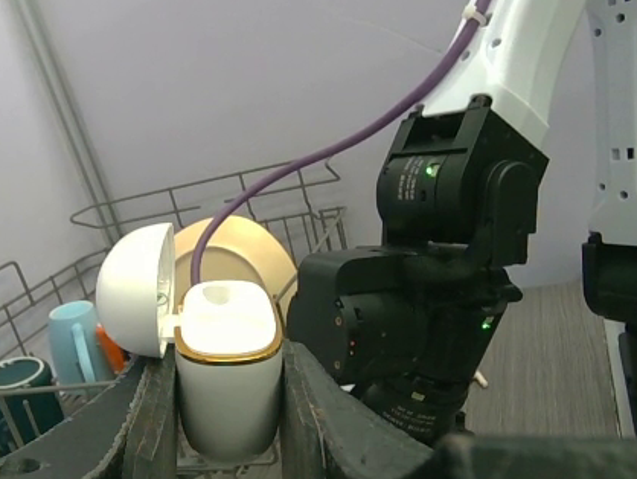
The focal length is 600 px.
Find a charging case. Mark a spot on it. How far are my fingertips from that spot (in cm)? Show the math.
Where the fingertips would meet: at (230, 352), depth ≈ 14.9 cm
Charging case: at (223, 333), depth ≈ 12.1 cm
Forward = object depth − fingertip depth = 12.1 − 14.9 = -2.8 cm
Right of the fingertips ≈ -0.1 cm
Down from the fingertips ≈ -0.7 cm
Total distance = √(forward² + right² + down²) = √((-2.8)² + (-0.1)² + (-0.7)²) = 2.9 cm
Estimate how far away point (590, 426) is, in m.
0.49
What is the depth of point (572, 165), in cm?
72.2
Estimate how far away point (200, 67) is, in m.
0.87
